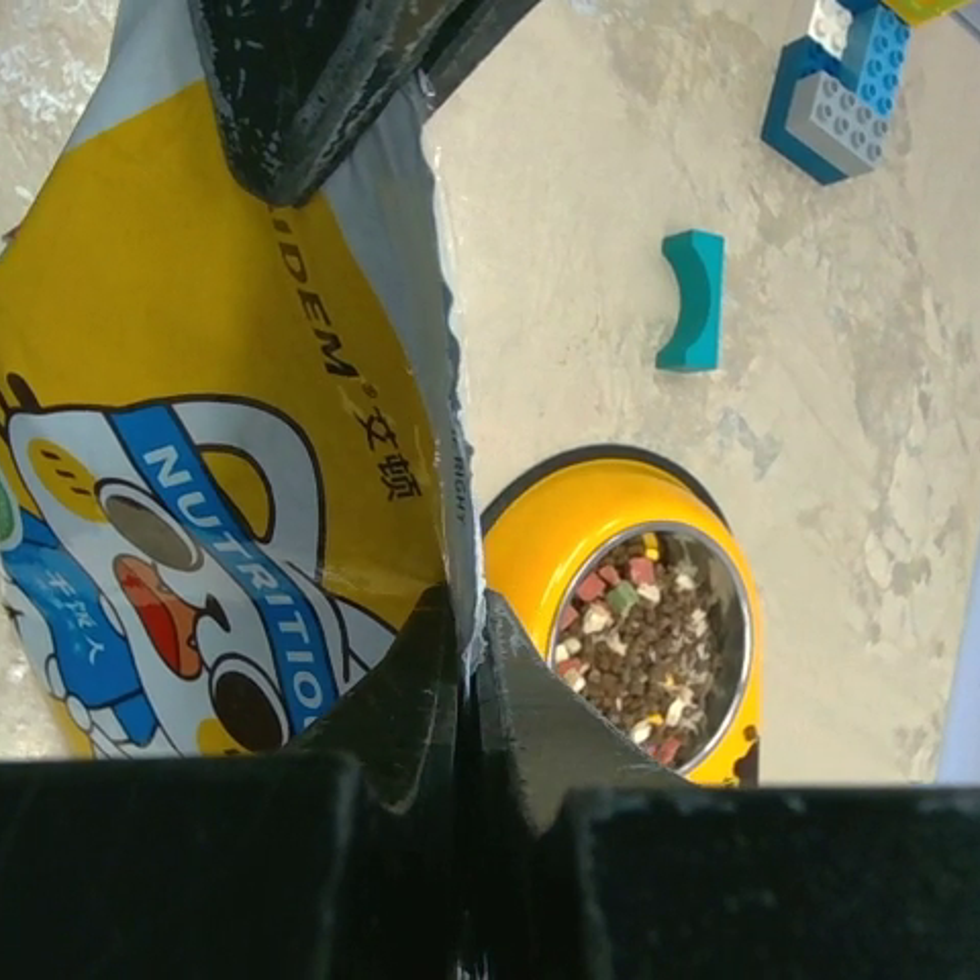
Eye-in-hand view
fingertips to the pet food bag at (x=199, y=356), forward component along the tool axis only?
Around 3.9 cm to go.
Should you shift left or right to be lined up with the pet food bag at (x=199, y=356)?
I'd say left.
